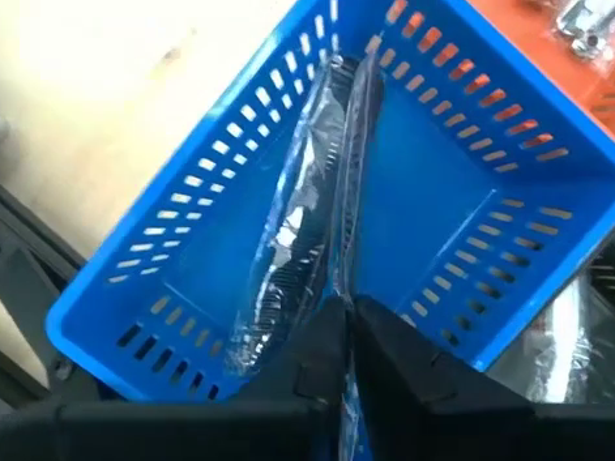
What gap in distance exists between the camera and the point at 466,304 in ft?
0.492

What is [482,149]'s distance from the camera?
0.168 m

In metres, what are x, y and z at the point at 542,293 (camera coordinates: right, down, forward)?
(0.071, 0.019, 0.126)

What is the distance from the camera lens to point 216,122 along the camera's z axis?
12.0 cm

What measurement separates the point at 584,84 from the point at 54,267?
0.737 feet

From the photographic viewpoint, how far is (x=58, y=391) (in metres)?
0.133

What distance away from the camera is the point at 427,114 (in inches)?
6.81

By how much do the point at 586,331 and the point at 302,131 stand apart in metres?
0.135

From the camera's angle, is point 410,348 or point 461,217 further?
point 461,217

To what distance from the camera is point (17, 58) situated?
168mm

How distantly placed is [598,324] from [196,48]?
0.210 meters

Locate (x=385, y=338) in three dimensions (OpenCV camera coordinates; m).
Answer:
(0.014, 0.020, 0.076)

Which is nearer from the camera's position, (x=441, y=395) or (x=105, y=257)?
(x=441, y=395)

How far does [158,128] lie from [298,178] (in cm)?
6.2

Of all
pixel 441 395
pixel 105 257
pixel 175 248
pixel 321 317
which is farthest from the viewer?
pixel 175 248

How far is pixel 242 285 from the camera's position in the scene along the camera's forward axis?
0.583 feet

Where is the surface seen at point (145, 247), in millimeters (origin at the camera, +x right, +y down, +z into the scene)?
(-54, 6, 141)

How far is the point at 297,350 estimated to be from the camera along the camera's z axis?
2.78 inches

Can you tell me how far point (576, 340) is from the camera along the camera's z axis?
6.22 inches

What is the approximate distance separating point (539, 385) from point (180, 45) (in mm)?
195

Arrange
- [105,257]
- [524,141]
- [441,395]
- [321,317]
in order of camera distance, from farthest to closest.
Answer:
[524,141] → [105,257] → [321,317] → [441,395]

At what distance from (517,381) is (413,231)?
0.075 m

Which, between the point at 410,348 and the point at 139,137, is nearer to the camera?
the point at 410,348
